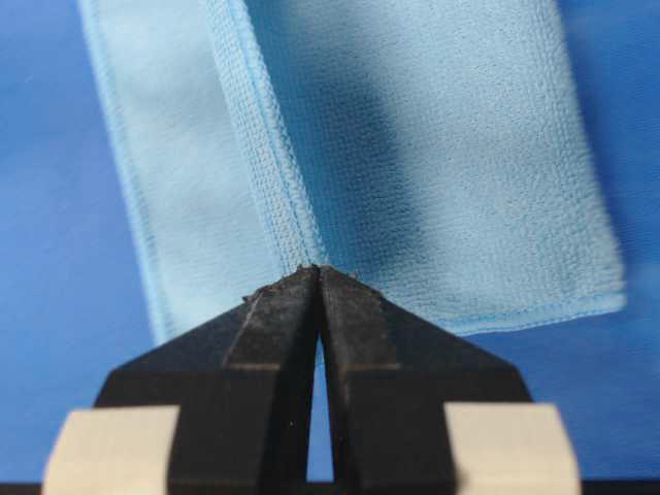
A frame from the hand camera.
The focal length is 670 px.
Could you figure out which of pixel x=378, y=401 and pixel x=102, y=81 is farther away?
Pixel x=102, y=81.
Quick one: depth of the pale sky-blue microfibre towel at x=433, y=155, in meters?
Approx. 0.196 metres.
